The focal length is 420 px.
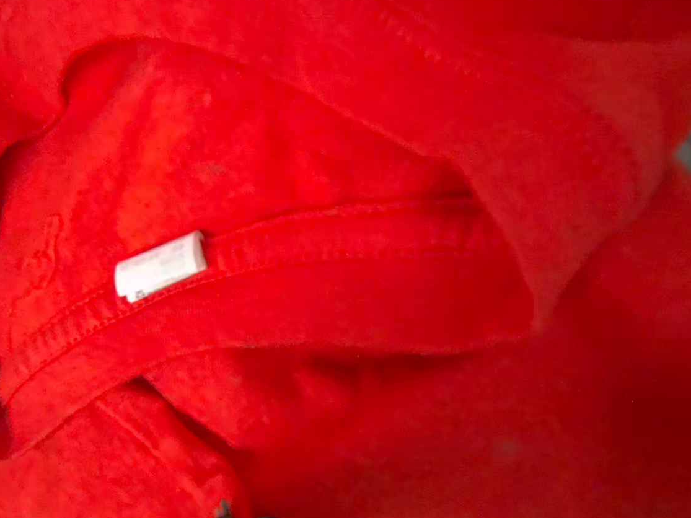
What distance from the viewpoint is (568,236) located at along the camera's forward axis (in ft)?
0.27

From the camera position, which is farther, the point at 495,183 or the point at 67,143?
the point at 67,143

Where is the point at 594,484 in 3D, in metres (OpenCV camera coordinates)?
(0.046, 0.041, 0.092)

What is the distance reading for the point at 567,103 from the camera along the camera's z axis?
8.2 cm

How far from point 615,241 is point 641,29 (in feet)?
0.12

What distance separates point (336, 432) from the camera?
3.80 inches

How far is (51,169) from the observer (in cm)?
10.9

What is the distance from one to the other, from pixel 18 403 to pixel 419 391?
0.367 feet

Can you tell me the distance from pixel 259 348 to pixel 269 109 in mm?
53

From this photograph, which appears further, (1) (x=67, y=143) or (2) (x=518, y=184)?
(1) (x=67, y=143)

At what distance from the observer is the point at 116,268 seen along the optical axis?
3.94 inches

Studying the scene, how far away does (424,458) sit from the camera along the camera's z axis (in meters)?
0.09

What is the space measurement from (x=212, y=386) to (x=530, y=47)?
3.60 inches

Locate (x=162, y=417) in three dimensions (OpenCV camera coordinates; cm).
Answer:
(-4.9, 4.0, 10.2)

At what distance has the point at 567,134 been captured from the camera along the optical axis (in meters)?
0.08

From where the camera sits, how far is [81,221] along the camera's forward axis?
10.3 centimetres

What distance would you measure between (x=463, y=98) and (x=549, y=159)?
1.7 centimetres

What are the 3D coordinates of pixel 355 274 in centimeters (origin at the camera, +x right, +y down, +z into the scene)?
(0.1, 0.3, 9.3)

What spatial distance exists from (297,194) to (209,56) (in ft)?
0.12

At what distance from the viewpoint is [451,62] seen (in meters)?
0.09
